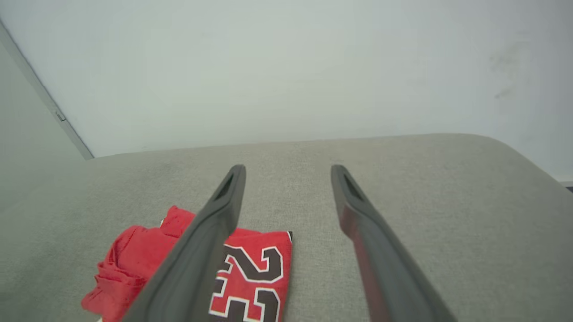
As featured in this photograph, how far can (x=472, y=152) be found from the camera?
1.270ft

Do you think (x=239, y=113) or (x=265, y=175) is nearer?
(x=265, y=175)

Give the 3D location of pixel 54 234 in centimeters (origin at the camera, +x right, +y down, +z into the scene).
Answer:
(-39.1, 12.9, 35.1)

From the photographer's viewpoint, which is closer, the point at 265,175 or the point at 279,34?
the point at 265,175

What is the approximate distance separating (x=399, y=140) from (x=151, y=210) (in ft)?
1.598

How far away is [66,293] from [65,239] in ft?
0.373

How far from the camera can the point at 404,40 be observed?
51.1cm

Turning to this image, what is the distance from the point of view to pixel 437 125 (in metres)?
0.605

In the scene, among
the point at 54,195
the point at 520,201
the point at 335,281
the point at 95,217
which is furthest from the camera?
the point at 54,195

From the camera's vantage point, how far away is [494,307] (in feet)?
0.617

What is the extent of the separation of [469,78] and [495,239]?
0.466 metres

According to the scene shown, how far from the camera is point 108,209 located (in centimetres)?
38.6

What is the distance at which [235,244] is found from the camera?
0.264m

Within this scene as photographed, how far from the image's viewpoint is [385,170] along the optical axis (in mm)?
368

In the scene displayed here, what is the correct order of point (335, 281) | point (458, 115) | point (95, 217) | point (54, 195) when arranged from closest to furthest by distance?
point (335, 281), point (95, 217), point (54, 195), point (458, 115)

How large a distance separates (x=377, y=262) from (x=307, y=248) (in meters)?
0.214

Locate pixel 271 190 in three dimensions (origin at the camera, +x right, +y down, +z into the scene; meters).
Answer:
(-0.023, 0.052, 0.360)

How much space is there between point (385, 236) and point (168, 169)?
503 mm

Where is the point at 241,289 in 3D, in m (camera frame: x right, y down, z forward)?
(-0.042, 0.125, 0.208)

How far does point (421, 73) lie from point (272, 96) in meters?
0.389

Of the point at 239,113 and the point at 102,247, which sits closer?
the point at 102,247

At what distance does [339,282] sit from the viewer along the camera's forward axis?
22.9 cm

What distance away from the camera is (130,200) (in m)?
0.401
